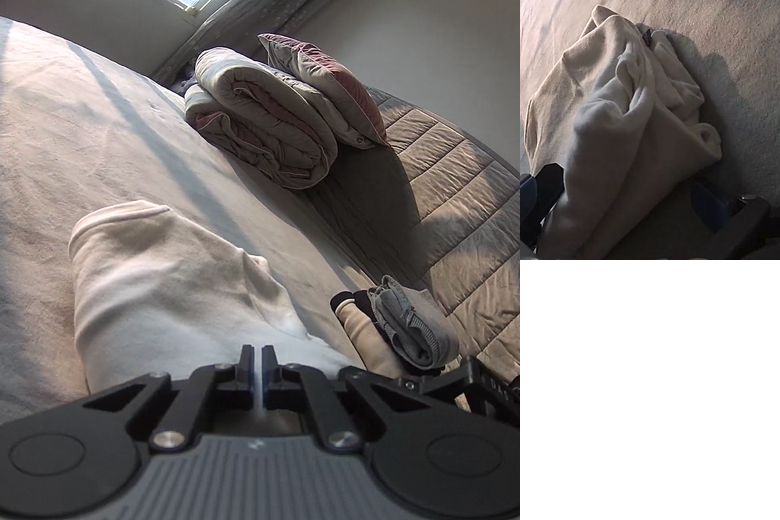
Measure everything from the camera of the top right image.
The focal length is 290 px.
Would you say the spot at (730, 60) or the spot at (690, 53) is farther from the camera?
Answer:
The spot at (690, 53)
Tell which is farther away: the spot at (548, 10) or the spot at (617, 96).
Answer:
The spot at (548, 10)
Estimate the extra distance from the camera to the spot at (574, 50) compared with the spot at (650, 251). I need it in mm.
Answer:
78 mm
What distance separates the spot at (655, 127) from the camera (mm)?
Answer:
128 mm
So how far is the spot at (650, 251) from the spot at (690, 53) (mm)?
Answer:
125 mm
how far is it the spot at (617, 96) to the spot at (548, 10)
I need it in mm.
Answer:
537 mm
